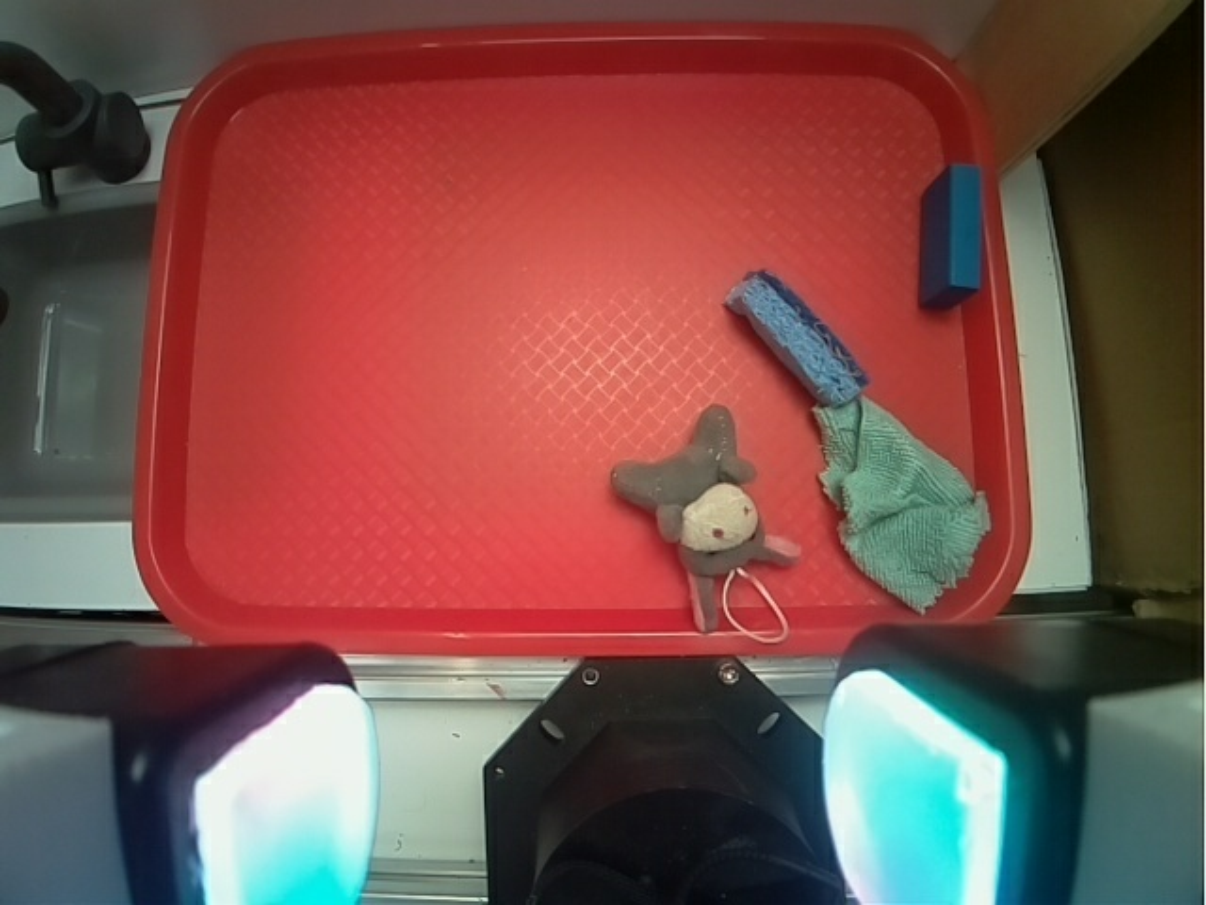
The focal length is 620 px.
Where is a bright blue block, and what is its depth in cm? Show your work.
Location: (952, 234)
Edges: (951, 166), (951, 308)
Size in pixels = 308 - 166 = 142 px
True size ≈ 6.8 cm
Depth = focal length · true size / size in pixels = 620 · 6.8 / 142 = 29.7 cm
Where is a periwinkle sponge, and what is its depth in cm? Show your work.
Location: (798, 338)
Edges: (743, 280), (856, 399)
Size in pixels = √((856 - 743)² + (399 - 280)²) = 164 px
True size ≈ 7.5 cm
Depth = focal length · true size / size in pixels = 620 · 7.5 / 164 = 28.4 cm
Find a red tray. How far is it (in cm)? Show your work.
Location: (473, 283)
Edges: (146, 340), (1012, 340)
Size in pixels = 1012 - 146 = 866 px
True size ≈ 42.8 cm
Depth = focal length · true size / size in pixels = 620 · 42.8 / 866 = 30.6 cm
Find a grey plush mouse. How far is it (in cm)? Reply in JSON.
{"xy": [707, 498], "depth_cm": 27.1}
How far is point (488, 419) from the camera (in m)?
0.31
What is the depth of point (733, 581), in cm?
29.0
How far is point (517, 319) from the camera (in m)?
0.31
